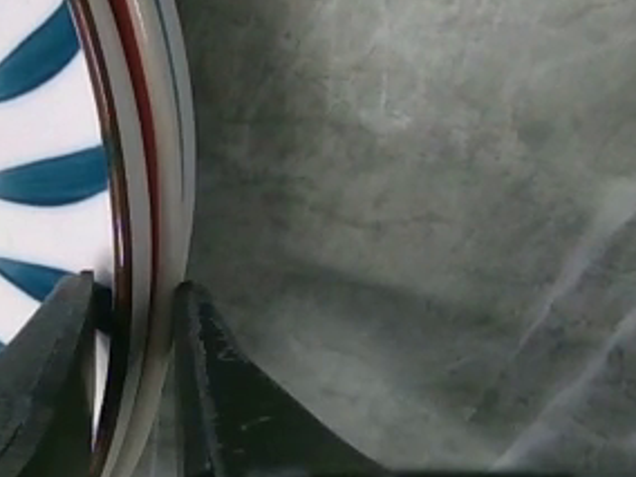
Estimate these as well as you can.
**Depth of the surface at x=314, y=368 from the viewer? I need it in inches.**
Close to 7.0 in.

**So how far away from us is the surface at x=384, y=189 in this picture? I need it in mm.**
Approximately 163 mm.

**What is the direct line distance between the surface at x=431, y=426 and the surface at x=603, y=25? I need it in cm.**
Close to 7.8 cm.

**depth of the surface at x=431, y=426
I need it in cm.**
Estimated at 17.1 cm.

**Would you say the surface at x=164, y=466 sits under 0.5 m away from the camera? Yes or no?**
yes

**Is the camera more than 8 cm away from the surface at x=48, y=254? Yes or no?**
yes

